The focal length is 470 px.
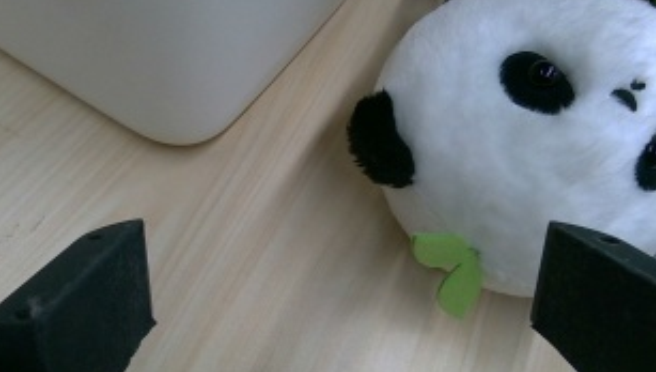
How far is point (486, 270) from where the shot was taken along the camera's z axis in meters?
0.19

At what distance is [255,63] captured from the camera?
22.4 cm

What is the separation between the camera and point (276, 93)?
0.27 metres

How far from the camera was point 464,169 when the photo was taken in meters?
0.17

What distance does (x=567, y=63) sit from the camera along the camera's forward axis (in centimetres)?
17.0

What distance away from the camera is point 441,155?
17.5 cm

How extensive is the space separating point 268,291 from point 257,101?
10.8 centimetres

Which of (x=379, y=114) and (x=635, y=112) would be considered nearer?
(x=635, y=112)

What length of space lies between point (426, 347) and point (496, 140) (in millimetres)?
102

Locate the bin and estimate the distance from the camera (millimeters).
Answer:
[169,28], 166 millimeters

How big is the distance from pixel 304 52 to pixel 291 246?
0.13 meters

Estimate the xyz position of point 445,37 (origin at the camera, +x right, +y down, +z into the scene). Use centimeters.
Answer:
(4.5, -5.7, 18.6)

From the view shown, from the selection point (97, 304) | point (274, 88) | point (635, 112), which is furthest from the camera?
point (274, 88)

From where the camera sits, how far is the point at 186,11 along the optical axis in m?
0.16

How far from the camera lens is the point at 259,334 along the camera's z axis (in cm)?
19.8

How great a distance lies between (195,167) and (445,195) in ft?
0.40

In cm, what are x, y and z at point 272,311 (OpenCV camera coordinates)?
(-2.5, 5.6, 20.4)

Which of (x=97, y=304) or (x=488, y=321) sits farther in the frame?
(x=488, y=321)
